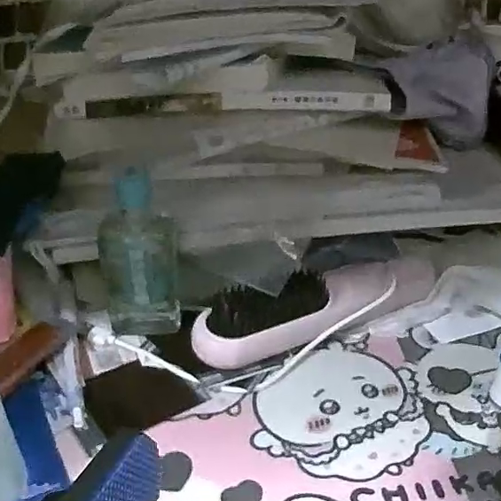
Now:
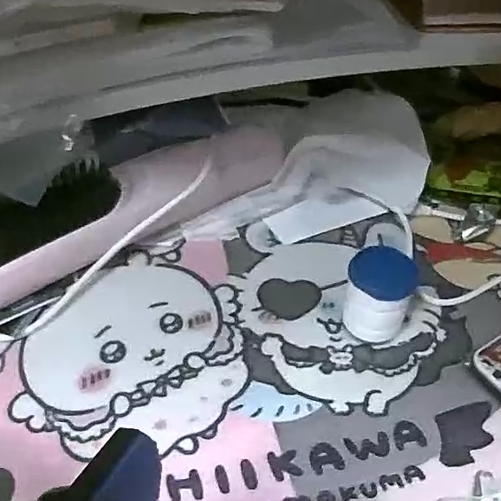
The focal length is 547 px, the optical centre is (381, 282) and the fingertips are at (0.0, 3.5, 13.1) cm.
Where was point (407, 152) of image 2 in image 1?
out of view
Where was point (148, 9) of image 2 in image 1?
[354, 161]
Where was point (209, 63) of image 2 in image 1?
[397, 207]
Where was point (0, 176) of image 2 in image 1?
[231, 269]
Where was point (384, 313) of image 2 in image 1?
out of view
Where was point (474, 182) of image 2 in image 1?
out of view
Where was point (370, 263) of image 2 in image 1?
out of view
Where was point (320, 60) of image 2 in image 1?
[470, 212]
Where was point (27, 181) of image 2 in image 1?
[258, 276]
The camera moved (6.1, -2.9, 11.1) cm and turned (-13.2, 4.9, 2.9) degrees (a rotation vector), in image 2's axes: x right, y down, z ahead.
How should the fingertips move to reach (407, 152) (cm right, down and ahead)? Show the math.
Same point in image 1: out of view, so can't triangulate
Depth ≈ 31.1 cm
Right of the camera = (x − centre x) × depth / focal length = (407 − 381) × 31.1 / 547 = 1.5 cm
Down from the camera = (y − centre y) × depth / focal length = (152 − 282) × 31.1 / 547 = -7.4 cm
Offset = (right, down, depth) − fingertips = (1.5, -7.4, 31.1) − (0.0, 3.5, 13.1) = (1.5, -10.9, 18.0) cm
Between the fingers? no
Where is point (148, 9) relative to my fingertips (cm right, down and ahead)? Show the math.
Same point in image 1: (354, 161)
Lens distortion: too large to triangulate
Depth ≈ 23.4 cm
Right of the camera ≈ -11.8 cm
Down from the camera ≈ -13.9 cm
Offset = (right, down, depth) − fingertips = (-11.8, -13.9, 23.4) − (0.0, 3.5, 13.1) = (-11.8, -17.4, 10.3) cm
Between the fingers? no
